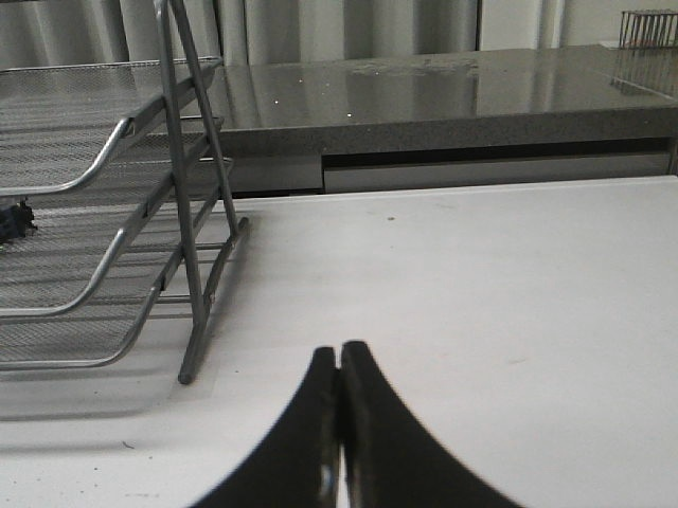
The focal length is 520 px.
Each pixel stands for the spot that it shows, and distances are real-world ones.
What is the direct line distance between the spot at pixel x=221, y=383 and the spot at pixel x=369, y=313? 13.8 cm
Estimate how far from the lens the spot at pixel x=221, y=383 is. 38.3 cm
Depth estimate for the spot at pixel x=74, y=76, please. 60.7 cm
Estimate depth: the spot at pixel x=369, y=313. 45.1 cm
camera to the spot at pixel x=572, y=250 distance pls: 52.9 cm
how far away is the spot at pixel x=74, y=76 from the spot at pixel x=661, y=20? 111.0 cm
